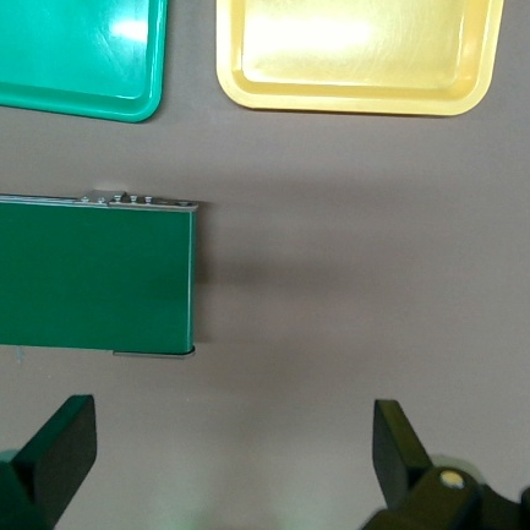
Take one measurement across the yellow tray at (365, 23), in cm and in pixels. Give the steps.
True span ≈ 26.5 cm
Opposite edges: (217, 29), (500, 29)
Span in the image = 500 - 217 = 283 px
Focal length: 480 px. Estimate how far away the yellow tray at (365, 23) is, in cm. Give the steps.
Depth = focal length · true span / span in the image = 480 · 26.5 / 283 = 44.9 cm
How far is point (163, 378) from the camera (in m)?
0.573
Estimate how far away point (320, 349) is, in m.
0.563
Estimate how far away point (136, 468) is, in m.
0.610
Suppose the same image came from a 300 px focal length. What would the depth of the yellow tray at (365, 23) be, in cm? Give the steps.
Depth = focal length · true span / span in the image = 300 · 26.5 / 283 = 28.1 cm
